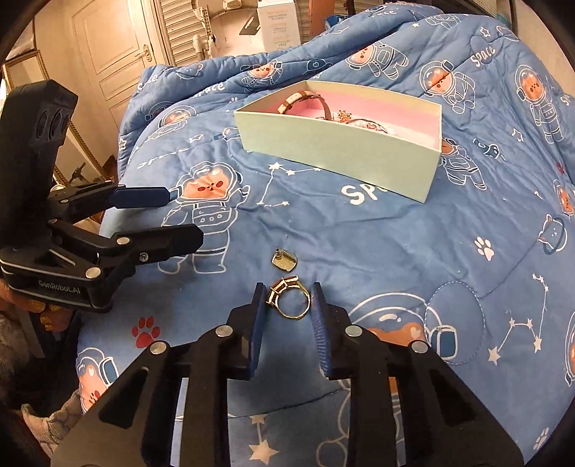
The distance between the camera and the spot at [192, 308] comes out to 0.116 meters.
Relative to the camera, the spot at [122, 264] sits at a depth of 0.078 meters.
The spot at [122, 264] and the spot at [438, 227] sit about 0.197 meters from each other.
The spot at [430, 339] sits 0.094 meters from the camera.
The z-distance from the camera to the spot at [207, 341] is 0.070 meters.
